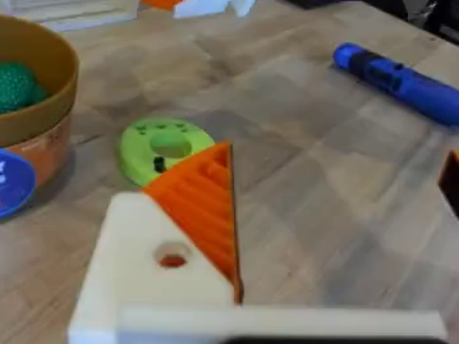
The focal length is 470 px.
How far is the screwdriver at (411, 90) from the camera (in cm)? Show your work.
Real size ≈ 4.3 cm
Endpoints: (405, 104), (420, 74)
Size in pixels = sqrt((420 - 405)^2 + (104 - 74)^2) = 34 px
Distance = focal length * real size / size in pixels = 470 * 4.3 / 34 = 59.4 cm
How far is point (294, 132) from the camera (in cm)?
51.8
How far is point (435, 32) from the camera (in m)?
1.802
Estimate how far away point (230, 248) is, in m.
0.120
